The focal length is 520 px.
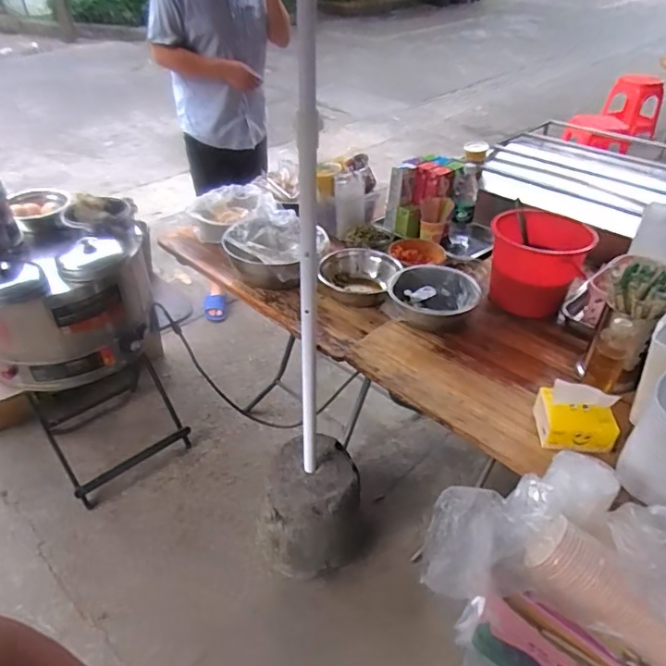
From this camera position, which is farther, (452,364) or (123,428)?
(123,428)

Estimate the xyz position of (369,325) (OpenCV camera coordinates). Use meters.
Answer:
(0.084, -0.018, 1.201)

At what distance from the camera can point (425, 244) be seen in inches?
54.87

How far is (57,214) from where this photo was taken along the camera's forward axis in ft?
4.17

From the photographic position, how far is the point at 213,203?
4.872ft

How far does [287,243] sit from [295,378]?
650 millimetres

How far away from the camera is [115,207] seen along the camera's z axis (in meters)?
1.32

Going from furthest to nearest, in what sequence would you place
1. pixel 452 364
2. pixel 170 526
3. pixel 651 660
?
1. pixel 170 526
2. pixel 452 364
3. pixel 651 660

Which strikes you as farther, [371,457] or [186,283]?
[186,283]

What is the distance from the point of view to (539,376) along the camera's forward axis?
1.03 m

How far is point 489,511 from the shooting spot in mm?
655

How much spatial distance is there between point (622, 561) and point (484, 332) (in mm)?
606

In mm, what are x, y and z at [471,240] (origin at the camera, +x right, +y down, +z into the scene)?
(405, -272, 1526)

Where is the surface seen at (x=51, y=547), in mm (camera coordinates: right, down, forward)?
(-797, 606, 1474)

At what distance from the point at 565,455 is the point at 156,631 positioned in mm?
1151

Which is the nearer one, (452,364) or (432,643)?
(452,364)

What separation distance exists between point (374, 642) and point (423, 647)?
122 mm

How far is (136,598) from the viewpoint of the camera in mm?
1384

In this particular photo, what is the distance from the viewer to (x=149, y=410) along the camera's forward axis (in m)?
1.85

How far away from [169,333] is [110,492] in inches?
28.02

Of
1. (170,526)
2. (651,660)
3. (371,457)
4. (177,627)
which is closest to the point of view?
(651,660)

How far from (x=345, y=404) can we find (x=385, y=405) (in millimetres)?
148

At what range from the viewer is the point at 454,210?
4.840 feet
